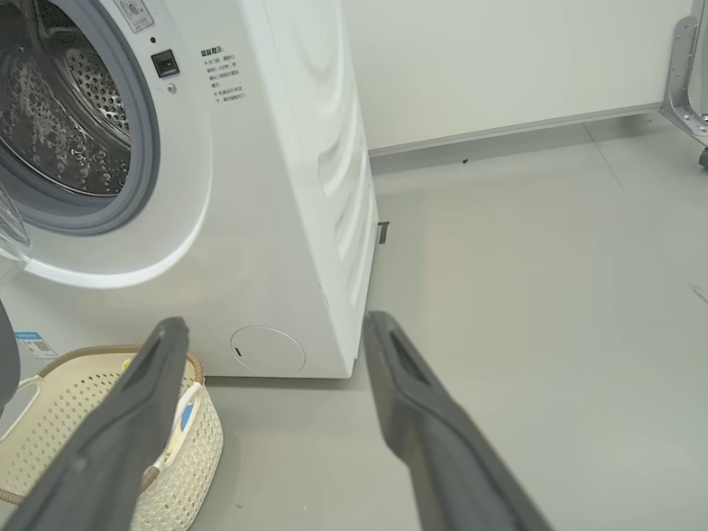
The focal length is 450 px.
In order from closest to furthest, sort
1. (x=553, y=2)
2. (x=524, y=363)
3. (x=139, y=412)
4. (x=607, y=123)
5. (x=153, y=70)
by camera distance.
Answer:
(x=139, y=412) → (x=153, y=70) → (x=524, y=363) → (x=553, y=2) → (x=607, y=123)

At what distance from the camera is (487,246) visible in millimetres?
866

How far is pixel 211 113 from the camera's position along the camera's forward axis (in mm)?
409

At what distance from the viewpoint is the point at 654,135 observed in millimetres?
1048

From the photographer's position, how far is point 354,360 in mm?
643

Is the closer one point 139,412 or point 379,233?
point 139,412

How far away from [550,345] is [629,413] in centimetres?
12.3

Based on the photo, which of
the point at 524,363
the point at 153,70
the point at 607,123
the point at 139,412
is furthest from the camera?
the point at 607,123

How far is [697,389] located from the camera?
0.575m

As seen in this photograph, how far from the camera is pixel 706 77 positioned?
1.008m

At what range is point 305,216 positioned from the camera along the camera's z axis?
477 mm

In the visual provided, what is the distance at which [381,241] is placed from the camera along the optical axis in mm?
939

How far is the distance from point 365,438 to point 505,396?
18.6 centimetres

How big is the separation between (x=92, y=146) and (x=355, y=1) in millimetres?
607

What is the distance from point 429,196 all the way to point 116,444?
3.332ft

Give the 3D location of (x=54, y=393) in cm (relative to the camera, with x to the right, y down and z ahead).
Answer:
(-43.8, 19.0, 59.7)

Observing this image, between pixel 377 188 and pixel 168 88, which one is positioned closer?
pixel 168 88

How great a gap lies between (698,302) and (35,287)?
0.941m

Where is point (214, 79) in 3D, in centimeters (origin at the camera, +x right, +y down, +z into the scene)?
(-12.4, -16.7, 38.8)

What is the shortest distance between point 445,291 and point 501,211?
0.254 meters

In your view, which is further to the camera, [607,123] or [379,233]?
[607,123]

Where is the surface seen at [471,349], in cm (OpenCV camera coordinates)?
(16.5, 12.1, 68.3)

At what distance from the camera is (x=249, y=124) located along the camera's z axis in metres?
0.413
